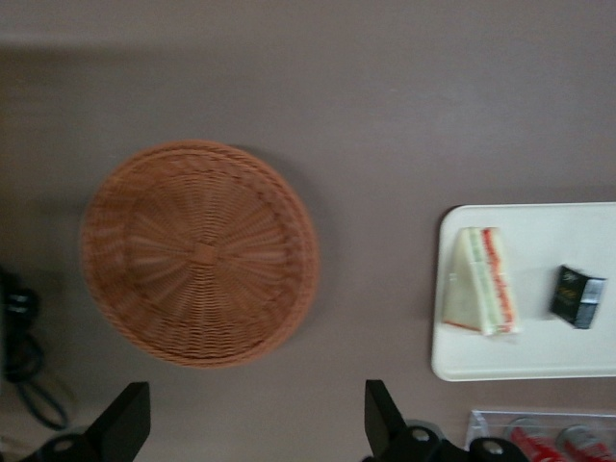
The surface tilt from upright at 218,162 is 34°.
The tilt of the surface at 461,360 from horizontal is 1°.
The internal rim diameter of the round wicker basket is 0.275 meters.
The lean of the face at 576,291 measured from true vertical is 0°.
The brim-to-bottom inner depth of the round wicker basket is 0.042 meters.
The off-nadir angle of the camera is 11°.
